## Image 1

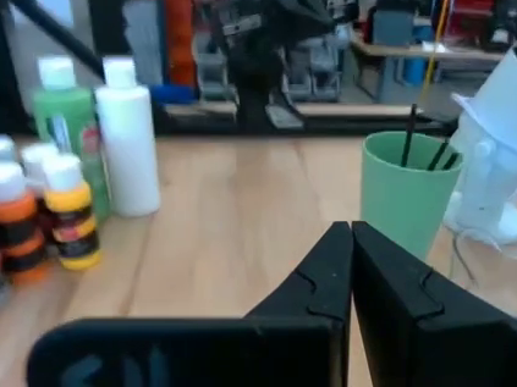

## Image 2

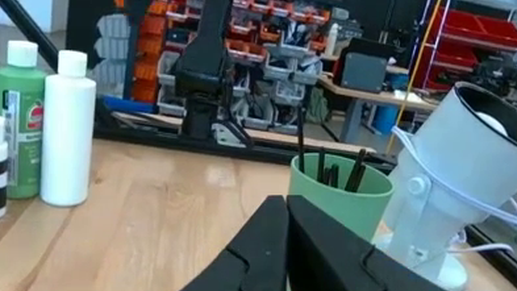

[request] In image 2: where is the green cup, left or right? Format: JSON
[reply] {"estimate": "right"}
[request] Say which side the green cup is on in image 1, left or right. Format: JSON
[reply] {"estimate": "right"}
